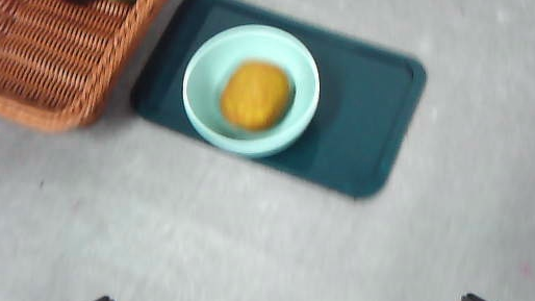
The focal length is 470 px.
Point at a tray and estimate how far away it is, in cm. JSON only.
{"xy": [347, 149], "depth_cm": 45.0}
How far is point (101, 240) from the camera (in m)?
0.434
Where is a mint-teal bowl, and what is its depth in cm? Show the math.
Position in the image: (212, 64)
Edges: (183, 91), (319, 91)
Size in pixels = 319 - 183 = 136 px
True size: about 11.8 cm
Distance from the camera = focal length * true size / size in pixels = 470 * 11.8 / 136 = 40.8 cm
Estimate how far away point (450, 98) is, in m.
0.465
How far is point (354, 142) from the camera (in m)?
0.451
